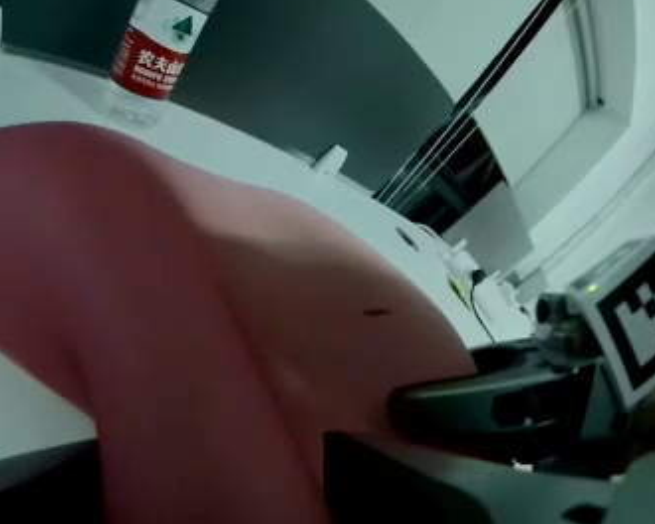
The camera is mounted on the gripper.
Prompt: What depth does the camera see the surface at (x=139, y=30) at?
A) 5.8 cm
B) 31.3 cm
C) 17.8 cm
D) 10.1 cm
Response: C

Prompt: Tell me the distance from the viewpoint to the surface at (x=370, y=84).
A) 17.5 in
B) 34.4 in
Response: A

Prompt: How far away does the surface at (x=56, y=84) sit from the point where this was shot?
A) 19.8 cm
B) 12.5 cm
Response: A

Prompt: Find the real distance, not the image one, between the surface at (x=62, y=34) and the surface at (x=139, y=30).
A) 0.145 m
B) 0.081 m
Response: A

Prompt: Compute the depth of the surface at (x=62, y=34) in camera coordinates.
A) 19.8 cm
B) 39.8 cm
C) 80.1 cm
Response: A

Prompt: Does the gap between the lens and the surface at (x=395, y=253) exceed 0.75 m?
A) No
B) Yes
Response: A

